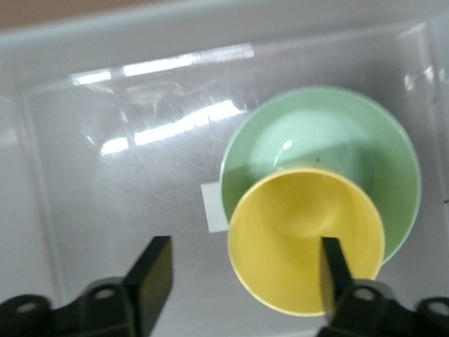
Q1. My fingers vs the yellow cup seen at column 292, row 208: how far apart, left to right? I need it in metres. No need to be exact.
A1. right by 0.03m

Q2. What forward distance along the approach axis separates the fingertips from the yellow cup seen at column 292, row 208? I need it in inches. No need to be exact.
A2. 5in

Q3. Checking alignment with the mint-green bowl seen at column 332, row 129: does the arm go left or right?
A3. right

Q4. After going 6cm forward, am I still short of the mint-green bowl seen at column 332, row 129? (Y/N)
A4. Y

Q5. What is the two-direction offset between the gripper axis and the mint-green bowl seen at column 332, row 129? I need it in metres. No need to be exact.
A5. right by 0.06m; up by 0.04m

